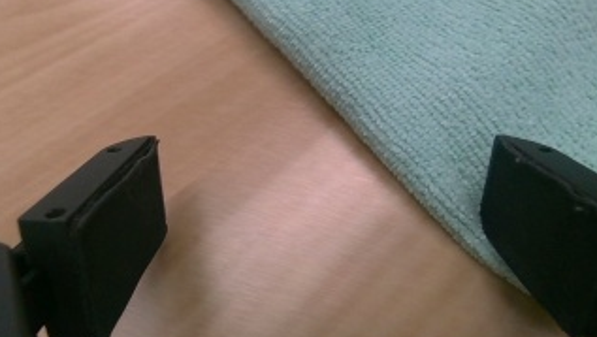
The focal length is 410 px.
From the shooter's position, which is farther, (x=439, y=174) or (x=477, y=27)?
(x=477, y=27)

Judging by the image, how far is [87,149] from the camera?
0.380 ft

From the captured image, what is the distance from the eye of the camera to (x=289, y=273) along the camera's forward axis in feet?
0.328

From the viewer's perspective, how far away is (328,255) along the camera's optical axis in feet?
0.333

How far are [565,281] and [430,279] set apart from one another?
32 millimetres

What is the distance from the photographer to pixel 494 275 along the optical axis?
0.098 m

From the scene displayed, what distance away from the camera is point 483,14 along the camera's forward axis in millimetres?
124

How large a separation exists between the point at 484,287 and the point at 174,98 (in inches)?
3.87

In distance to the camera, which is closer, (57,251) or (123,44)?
(57,251)

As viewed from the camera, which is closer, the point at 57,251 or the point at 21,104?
the point at 57,251

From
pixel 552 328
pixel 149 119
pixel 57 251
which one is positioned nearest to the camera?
pixel 57 251

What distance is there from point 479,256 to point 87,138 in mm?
110

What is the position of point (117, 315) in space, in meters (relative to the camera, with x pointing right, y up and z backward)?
(-0.033, -0.027, -0.075)

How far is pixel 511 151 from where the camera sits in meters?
0.085

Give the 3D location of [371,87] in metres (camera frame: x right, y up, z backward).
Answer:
(0.020, 0.022, -0.110)

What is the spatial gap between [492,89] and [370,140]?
37mm

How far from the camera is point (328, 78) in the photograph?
0.366 feet

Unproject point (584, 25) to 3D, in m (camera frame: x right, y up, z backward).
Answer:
(0.087, 0.043, -0.123)

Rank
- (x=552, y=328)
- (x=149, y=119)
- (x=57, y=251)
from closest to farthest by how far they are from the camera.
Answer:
(x=57, y=251) < (x=552, y=328) < (x=149, y=119)

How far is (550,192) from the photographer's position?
74mm

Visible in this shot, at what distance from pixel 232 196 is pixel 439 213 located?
53 millimetres

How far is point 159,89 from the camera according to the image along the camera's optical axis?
0.405 feet

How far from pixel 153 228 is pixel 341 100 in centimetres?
5.8
